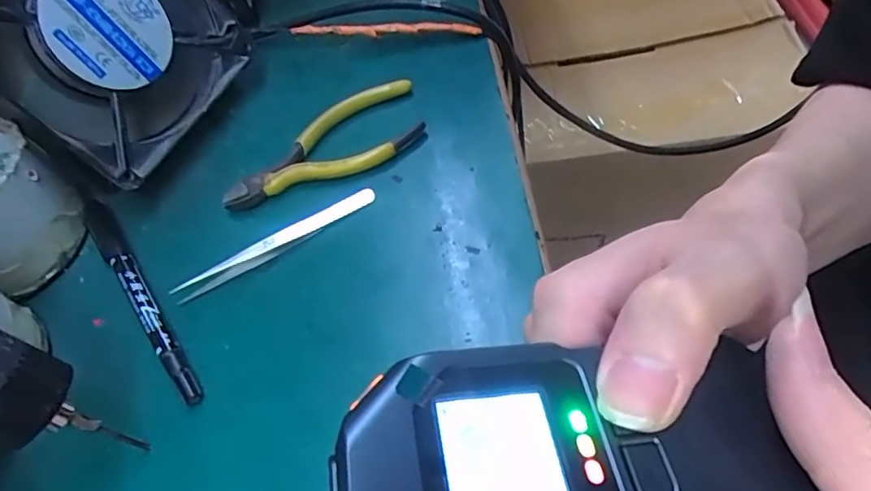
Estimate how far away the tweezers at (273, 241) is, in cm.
28.1
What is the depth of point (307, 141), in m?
0.304
